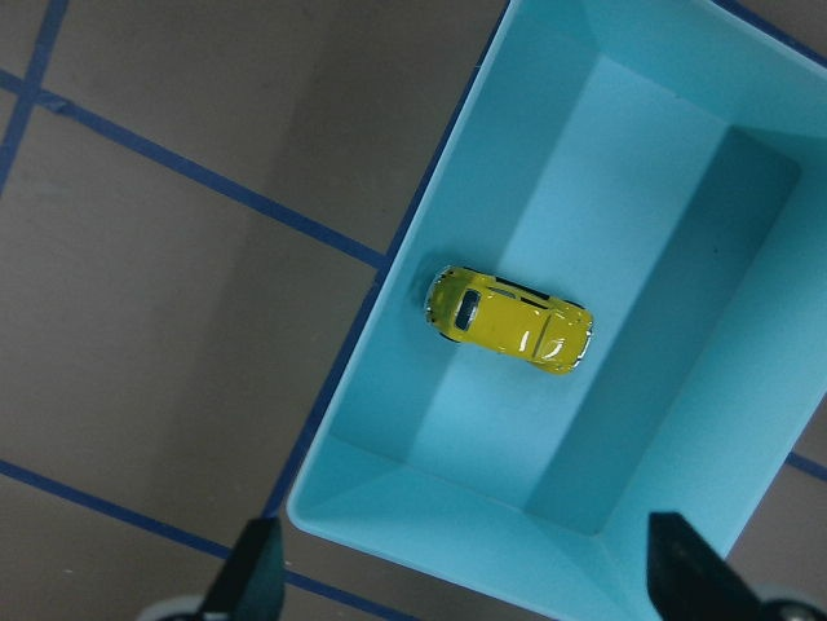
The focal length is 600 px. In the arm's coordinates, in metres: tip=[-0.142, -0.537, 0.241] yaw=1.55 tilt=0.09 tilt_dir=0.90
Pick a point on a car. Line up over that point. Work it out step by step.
Car: at (495, 313)
Going straight down, the gripper lands at: (408, 337)
Offset right in the image ≈ 0.051 m
Offset up in the image ≈ 0.020 m
Image right, in the arm's axes = (cos(yaw), sin(yaw)) = (cos(1.55), sin(1.55)) = (0.021, 1.000)
Image up, in the arm's axes = (-sin(yaw), cos(yaw)) = (-1.000, 0.021)
Move = offset right × image right + offset up × image up = 0.051 × (0.021, 1.000) + 0.020 × (-1.000, 0.021) = (-0.019, 0.051) m
New position = tip + move = (-0.142, -0.537) + (-0.019, 0.051) = (-0.161, -0.486) m
Distance to move = √((-0.019)² + 0.051²) = 0.054 m
Already lined up (within 0.02 m)? 0.054 ≥ 0.02, so no
